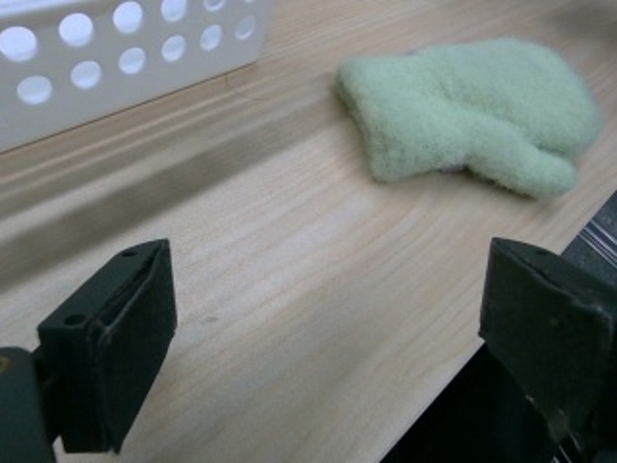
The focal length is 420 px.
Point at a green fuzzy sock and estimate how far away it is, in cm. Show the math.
Pixel: (482, 105)
Edges: (341, 98), (598, 126)
Size in pixels = sqrt((598 - 341)**2 + (126 - 98)**2) = 259 px
Physical size ~ 11.2 cm
Depth = focal length * physical size / size in pixels = 420 * 11.2 / 259 = 18.2 cm
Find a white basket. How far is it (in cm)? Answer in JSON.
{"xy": [12, 72], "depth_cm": 10.9}
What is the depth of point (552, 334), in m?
0.072
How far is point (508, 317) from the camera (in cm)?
8.4
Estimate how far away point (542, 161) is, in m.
0.166
